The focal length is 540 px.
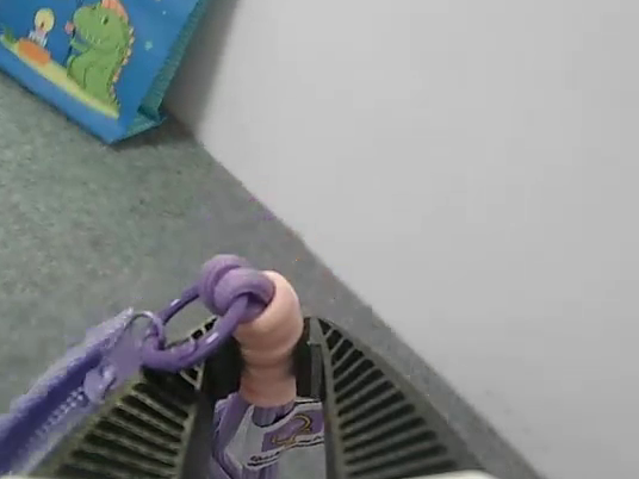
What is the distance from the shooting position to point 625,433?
0.46 meters

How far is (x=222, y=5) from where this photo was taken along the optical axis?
22.06 inches

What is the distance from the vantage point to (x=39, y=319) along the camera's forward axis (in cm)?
36.7

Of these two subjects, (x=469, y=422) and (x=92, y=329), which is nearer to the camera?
(x=92, y=329)

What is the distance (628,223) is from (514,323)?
0.13 meters

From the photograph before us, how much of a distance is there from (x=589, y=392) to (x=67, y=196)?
1.556 ft

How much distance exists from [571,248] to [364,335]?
0.629 feet

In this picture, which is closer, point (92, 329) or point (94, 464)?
point (94, 464)

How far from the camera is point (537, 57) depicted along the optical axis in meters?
0.41

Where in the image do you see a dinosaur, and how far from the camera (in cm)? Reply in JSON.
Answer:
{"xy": [106, 20], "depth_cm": 54.6}

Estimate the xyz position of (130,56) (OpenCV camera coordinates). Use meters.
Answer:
(-0.193, -0.187, 0.541)

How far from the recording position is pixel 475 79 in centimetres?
43.9

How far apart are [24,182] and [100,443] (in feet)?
1.40

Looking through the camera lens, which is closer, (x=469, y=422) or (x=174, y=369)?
(x=174, y=369)

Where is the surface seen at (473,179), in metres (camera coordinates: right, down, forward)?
(0.132, -0.052, 0.462)

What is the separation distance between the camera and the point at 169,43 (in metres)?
0.53

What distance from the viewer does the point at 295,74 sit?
533 mm

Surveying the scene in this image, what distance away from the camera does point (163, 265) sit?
452 mm
